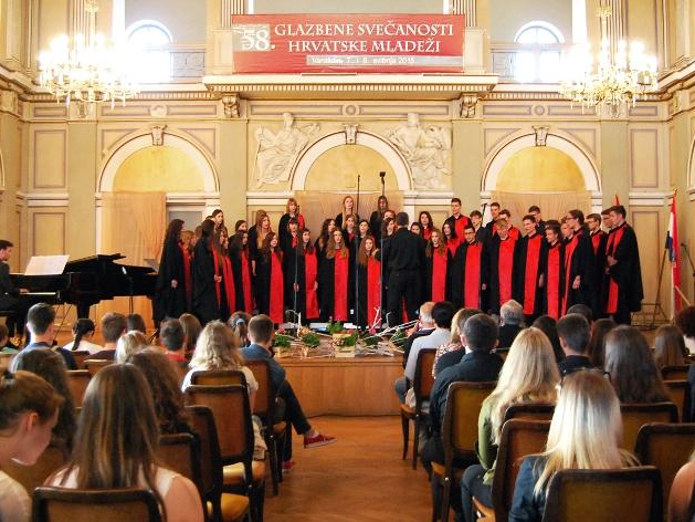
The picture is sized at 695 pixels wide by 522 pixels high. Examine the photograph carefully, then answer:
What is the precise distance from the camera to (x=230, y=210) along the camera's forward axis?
13.8m

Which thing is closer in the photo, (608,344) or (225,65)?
(608,344)

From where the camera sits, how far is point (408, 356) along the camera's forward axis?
21.3ft

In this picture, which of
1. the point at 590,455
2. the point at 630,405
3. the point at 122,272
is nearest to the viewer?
the point at 590,455

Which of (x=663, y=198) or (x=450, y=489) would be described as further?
(x=663, y=198)

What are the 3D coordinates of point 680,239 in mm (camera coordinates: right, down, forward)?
(5677, -368, 13744)

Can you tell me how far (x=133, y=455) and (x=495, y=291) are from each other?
9.12 m

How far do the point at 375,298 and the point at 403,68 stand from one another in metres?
3.91

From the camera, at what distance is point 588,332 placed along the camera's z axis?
13.8 ft

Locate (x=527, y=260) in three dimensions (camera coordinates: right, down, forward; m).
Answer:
(2.38, -0.01, 10.58)

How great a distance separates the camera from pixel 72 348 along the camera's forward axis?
592 cm

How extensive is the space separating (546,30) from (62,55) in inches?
430

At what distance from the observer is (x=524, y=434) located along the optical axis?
9.89 ft

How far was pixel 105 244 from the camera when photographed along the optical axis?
45.5 feet

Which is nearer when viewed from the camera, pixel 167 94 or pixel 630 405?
pixel 630 405

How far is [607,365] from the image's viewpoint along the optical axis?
3.53 m

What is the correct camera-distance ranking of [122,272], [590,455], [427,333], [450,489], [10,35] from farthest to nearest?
[10,35]
[122,272]
[427,333]
[450,489]
[590,455]

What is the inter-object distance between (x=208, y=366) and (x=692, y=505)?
2839 mm

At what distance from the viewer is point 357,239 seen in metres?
11.4

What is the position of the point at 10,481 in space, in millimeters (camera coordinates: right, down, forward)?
(-859, 562, 2011)

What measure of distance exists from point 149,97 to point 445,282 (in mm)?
6235

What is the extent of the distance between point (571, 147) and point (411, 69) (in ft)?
10.9

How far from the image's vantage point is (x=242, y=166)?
13811 mm
